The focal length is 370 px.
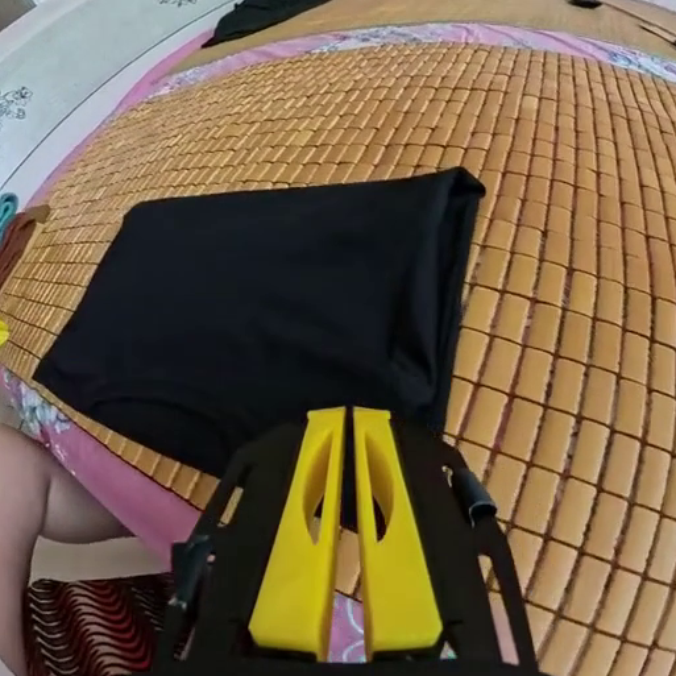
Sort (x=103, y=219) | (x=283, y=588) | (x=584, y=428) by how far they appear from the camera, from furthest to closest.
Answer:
(x=103, y=219)
(x=584, y=428)
(x=283, y=588)

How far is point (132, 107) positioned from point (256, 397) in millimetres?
1168

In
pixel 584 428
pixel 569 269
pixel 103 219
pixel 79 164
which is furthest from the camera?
pixel 79 164

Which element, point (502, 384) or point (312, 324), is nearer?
point (502, 384)

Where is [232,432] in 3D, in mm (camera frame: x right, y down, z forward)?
(-77, 67, 255)

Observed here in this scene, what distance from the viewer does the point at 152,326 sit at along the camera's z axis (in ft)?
1.118

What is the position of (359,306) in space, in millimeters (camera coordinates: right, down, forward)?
(16, -24, 277)

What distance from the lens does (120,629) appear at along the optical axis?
11.00 inches

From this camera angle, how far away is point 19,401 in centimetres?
39.7

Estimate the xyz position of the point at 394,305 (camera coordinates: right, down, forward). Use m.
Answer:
(0.041, -0.024, 0.267)

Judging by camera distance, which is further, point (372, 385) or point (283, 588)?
point (372, 385)

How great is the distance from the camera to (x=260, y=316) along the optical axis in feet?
0.990

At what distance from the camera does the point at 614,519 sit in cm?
16.0

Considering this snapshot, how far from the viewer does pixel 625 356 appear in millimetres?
207

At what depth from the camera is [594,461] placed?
18.1 centimetres

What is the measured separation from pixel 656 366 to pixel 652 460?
6.6cm

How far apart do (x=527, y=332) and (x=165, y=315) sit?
318 millimetres

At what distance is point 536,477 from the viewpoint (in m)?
0.188

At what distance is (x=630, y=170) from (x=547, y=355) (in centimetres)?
26.1

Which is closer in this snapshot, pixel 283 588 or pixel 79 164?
pixel 283 588

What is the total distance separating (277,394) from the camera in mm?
261

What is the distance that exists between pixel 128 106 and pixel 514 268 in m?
1.282

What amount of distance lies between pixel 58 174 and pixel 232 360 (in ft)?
3.527
